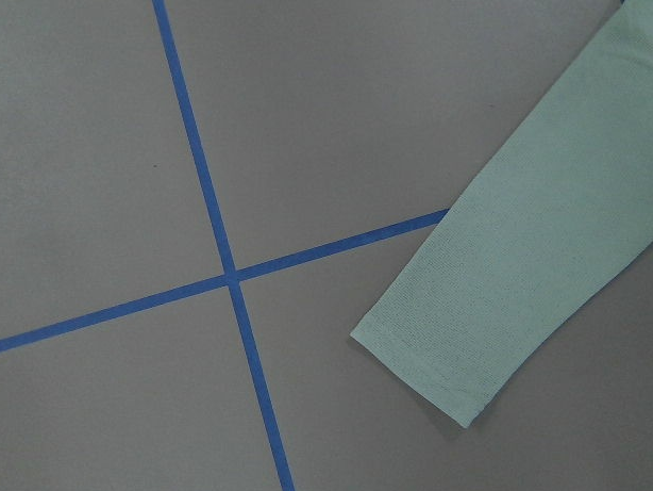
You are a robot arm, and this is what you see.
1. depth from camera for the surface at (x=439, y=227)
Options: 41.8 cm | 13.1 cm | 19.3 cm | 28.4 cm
41.8 cm
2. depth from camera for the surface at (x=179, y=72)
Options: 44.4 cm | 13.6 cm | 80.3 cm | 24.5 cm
44.4 cm
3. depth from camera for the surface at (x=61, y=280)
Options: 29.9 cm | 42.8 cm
42.8 cm
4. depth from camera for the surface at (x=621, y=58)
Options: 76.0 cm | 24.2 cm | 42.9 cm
42.9 cm
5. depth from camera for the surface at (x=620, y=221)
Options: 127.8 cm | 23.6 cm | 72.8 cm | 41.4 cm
41.4 cm
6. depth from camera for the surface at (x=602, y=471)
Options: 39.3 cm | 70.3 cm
39.3 cm
